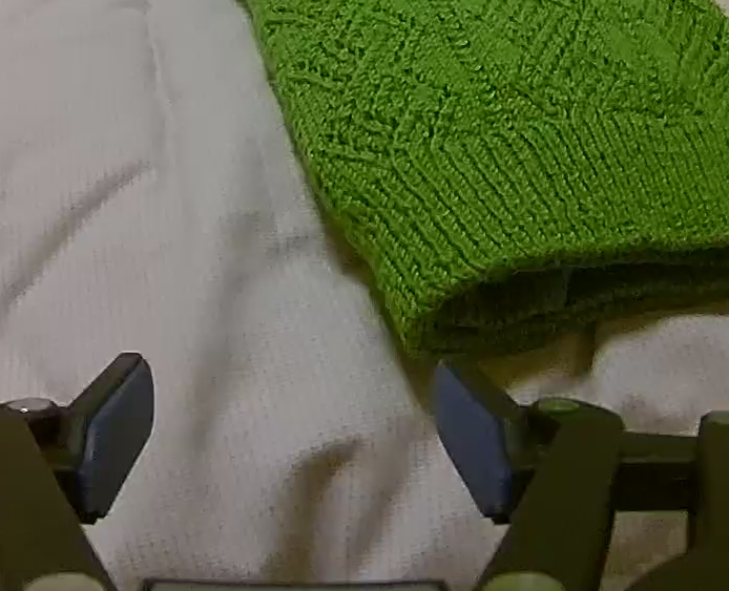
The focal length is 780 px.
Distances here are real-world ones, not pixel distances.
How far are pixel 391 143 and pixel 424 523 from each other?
117mm

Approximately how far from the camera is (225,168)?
0.947ft

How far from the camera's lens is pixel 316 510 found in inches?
8.54

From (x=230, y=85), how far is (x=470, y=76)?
114mm

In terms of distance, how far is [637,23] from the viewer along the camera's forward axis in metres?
0.275

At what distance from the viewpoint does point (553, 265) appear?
22.1cm

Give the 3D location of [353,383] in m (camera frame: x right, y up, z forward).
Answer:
(-0.003, -0.027, 0.237)

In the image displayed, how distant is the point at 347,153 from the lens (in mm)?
246

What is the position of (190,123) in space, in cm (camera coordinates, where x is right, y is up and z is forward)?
(-7.0, 6.9, 30.6)

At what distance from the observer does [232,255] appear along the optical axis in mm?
264

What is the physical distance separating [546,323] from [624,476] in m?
0.157

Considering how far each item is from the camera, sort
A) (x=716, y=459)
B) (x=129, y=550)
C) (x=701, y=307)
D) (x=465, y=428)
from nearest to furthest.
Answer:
(x=716, y=459) → (x=465, y=428) → (x=129, y=550) → (x=701, y=307)

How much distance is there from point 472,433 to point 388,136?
5.83 inches

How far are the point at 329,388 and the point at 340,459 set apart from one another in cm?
2.3

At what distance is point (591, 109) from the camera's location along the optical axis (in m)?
0.253

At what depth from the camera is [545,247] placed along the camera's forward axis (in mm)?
220

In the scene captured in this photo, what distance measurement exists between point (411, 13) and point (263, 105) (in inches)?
2.95

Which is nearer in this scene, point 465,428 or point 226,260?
point 465,428

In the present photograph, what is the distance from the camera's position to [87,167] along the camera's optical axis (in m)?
0.287

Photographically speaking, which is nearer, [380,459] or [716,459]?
[716,459]

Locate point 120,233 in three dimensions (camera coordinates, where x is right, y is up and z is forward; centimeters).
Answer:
(-8.7, 2.1, 26.9)

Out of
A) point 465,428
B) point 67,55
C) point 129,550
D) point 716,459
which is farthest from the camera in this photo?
point 67,55
